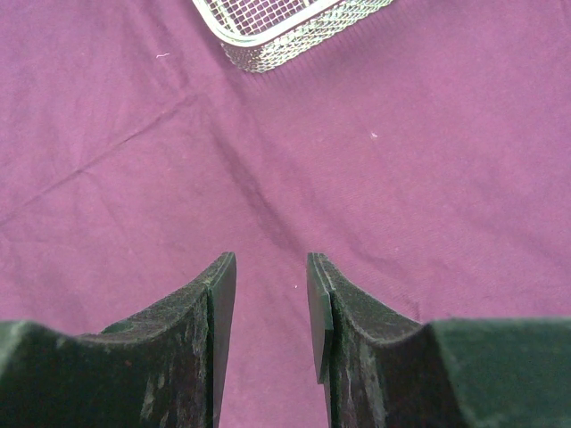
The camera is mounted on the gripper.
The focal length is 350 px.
Between the spot at (365, 162) and the spot at (471, 332), the one that lies farther from the camera is the spot at (365, 162).
The spot at (153, 267) appears at a camera distance of 27.4 cm.
The distance from the camera to the spot at (289, 342) is 27.2 cm.
The estimated depth of the spot at (335, 119) from the camera is 27.0 cm.
